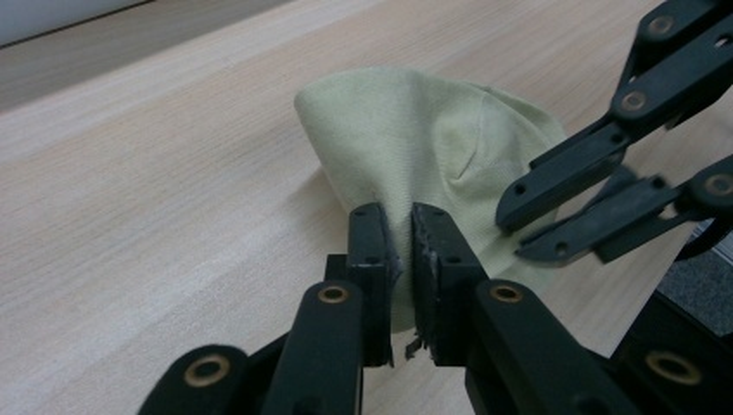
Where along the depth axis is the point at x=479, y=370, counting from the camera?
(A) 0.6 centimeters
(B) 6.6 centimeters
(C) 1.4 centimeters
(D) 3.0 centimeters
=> B
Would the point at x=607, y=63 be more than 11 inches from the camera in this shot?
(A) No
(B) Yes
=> A
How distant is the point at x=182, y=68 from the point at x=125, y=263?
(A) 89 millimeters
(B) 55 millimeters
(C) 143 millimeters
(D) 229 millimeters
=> A
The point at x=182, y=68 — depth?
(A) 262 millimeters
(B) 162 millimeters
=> B
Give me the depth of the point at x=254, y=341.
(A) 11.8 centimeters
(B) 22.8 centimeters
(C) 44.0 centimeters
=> A
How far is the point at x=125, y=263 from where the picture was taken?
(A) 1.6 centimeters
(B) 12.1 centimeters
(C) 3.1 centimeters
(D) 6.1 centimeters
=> B
